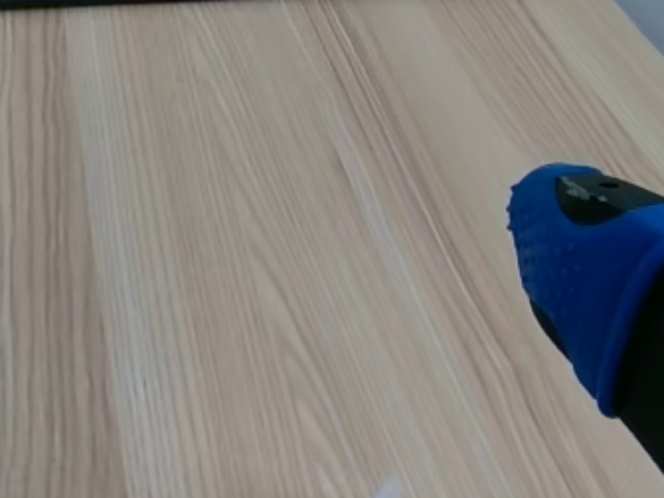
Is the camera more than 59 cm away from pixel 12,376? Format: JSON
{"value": false}
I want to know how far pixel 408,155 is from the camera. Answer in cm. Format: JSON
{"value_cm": 44.5}
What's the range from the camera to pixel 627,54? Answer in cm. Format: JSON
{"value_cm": 53.4}
